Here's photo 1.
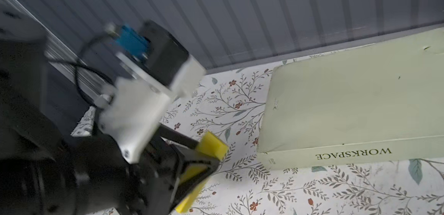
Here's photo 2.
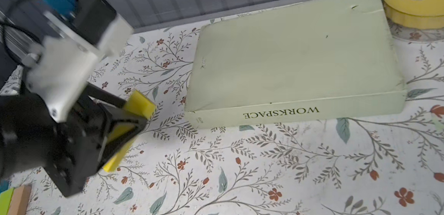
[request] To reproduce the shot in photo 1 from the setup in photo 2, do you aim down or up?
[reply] Up
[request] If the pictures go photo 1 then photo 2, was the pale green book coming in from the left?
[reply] No
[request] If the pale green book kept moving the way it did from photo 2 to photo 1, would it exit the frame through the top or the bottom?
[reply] The bottom
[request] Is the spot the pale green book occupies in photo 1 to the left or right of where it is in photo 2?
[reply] Right
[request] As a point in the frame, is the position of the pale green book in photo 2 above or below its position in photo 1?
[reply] Above
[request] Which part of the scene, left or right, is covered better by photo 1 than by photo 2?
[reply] Left
